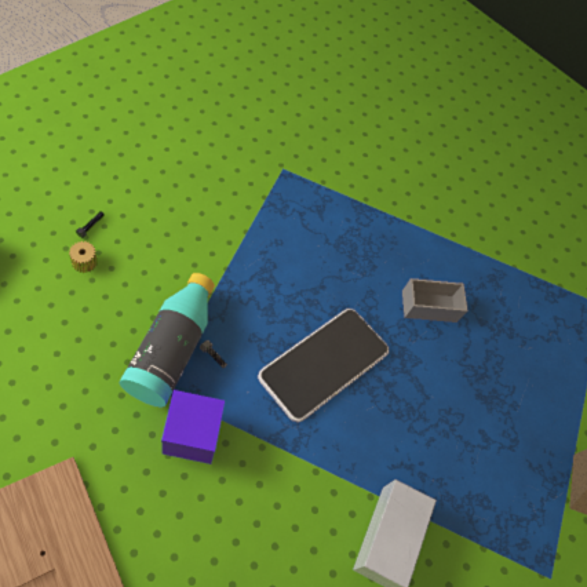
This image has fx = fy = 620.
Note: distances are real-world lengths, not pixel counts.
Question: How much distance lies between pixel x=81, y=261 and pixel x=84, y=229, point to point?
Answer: 6 centimeters

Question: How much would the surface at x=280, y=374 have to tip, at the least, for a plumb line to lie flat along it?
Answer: 90 deg

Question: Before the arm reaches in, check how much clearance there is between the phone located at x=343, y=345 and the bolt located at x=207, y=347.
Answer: 4 centimeters

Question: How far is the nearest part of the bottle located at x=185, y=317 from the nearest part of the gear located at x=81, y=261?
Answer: 10 centimeters

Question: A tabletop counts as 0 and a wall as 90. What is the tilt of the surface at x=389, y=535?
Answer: 0 deg

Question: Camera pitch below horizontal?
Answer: 59 deg

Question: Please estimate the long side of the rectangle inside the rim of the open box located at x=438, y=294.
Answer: 6 centimeters

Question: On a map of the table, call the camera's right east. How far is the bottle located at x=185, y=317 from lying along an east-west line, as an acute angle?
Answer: 69 deg

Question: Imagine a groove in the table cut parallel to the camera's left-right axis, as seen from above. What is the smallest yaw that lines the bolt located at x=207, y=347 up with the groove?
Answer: 45 deg

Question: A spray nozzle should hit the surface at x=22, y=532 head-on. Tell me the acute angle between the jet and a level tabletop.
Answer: 90 deg

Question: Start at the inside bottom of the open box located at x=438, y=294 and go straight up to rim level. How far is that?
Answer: 3 centimeters

